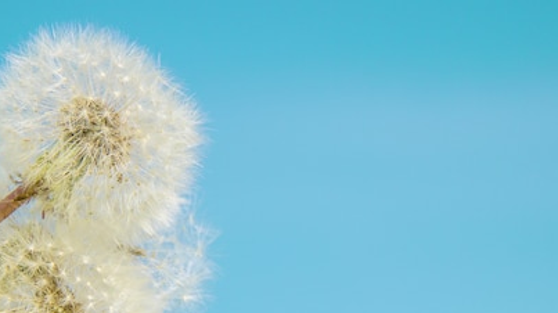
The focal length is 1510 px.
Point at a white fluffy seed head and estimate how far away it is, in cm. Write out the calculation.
Location: (94, 130)
Opposite edges: (9, 56), (180, 205)
Apparent size = sqrt((180 - 9)**2 + (205 - 56)**2) = 227 px
Physical size ~ 4.4 cm
Depth = focal length * physical size / apparent size = 1510 * 4.4 / 227 = 29.3 cm
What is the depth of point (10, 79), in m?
0.302
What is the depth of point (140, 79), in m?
0.298
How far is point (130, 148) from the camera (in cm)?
29.0
